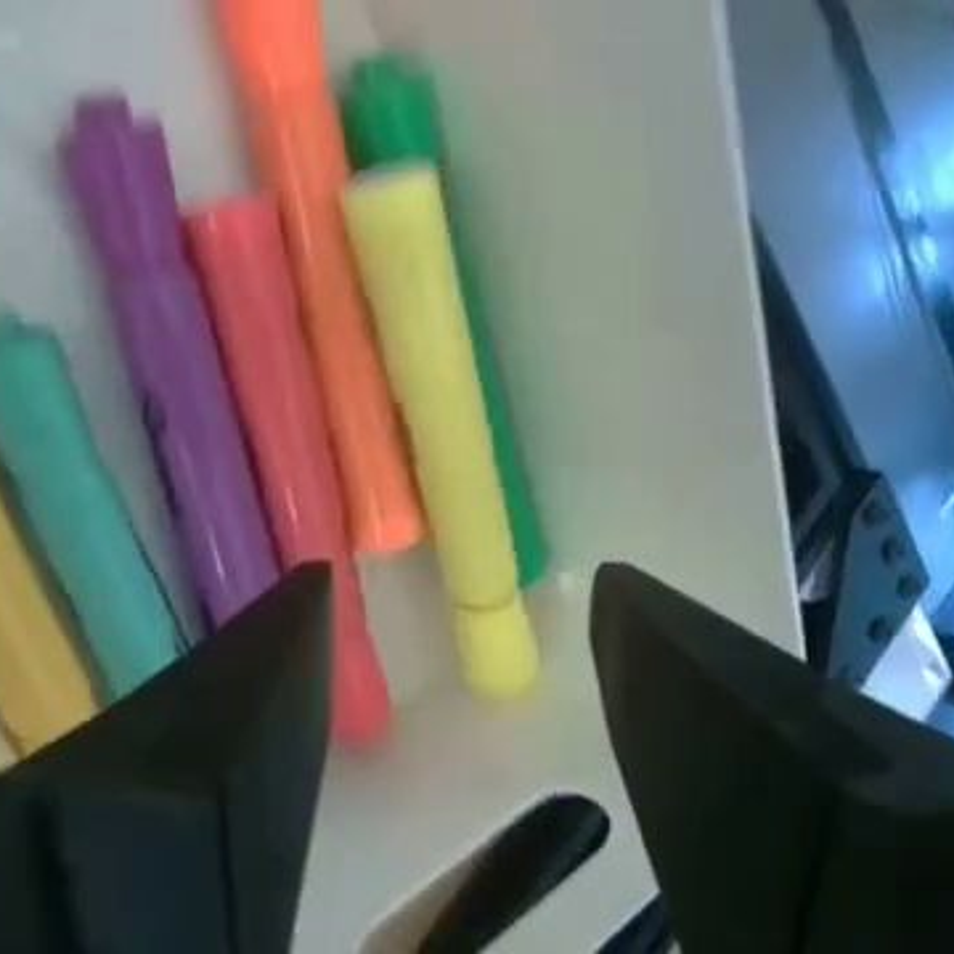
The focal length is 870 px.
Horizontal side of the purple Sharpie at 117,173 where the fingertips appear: right
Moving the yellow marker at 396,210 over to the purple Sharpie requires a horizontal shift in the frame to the left.
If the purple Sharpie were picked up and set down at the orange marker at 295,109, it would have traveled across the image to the right.
